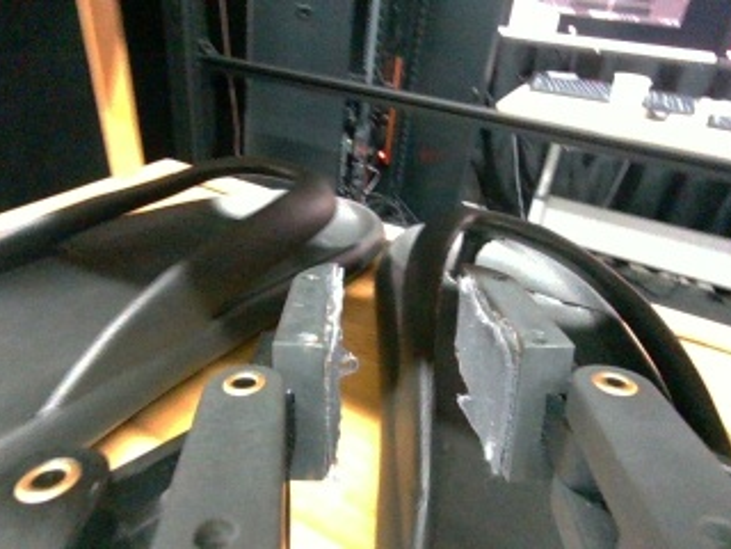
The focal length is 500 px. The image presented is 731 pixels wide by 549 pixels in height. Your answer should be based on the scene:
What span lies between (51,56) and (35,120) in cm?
15.1

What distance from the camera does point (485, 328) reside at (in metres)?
0.086

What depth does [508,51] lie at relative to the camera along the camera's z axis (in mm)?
1594

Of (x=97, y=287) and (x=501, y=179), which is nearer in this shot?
(x=97, y=287)

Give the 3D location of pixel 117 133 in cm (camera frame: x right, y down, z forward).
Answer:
(-17.1, -9.7, 33.8)

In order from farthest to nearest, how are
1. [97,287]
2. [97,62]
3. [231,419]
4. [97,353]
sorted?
[97,62], [97,287], [97,353], [231,419]

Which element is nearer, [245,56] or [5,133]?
[5,133]

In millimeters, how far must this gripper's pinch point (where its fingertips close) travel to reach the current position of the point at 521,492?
96

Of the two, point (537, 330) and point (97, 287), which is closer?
point (537, 330)

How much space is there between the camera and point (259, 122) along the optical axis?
153.6 cm

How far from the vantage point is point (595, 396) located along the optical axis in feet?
0.215

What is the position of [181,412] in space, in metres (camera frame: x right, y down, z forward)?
(-0.067, 0.051, 0.180)

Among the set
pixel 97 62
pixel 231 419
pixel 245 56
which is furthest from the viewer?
pixel 245 56

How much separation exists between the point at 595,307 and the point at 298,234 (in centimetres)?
13.0

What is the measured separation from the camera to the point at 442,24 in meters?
1.721

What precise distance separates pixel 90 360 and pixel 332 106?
4.665 ft

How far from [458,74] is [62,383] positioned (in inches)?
71.05

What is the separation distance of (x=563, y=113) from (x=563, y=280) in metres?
1.128

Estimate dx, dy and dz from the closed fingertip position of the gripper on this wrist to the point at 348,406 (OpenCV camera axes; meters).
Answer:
(-0.014, 0.046, 0.085)

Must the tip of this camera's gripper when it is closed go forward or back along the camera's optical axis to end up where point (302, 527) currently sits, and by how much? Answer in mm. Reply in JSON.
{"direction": "forward", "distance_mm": 37}

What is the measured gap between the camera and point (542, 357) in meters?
0.072

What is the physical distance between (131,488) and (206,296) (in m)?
0.124

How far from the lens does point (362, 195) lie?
2.033 meters

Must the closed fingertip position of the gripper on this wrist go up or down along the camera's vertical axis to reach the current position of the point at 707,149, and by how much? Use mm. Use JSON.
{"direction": "up", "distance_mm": 259}

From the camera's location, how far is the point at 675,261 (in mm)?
1569

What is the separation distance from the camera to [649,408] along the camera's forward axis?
0.209ft

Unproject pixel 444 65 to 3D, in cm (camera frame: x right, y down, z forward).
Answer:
(28.2, -74.8, 177.6)
